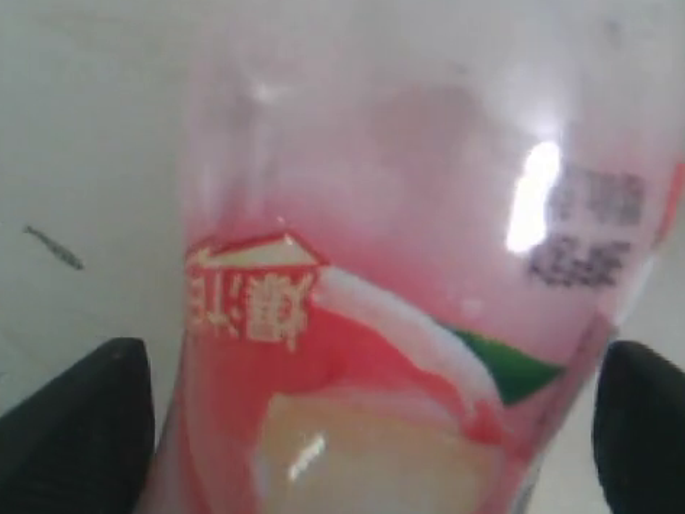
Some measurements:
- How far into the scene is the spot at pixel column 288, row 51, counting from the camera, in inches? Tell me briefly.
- That's 5.2 inches.
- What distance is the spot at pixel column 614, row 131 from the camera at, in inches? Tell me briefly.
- That's 5.2 inches.
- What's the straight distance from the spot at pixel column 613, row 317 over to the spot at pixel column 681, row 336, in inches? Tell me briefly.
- About 0.6 inches apart.
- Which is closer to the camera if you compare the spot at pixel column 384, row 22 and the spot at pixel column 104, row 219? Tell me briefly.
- The spot at pixel column 384, row 22 is in front.
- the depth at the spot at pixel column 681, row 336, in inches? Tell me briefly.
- 5.6 inches from the camera.
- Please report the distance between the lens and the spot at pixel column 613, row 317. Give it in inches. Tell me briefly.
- Close to 5.6 inches.
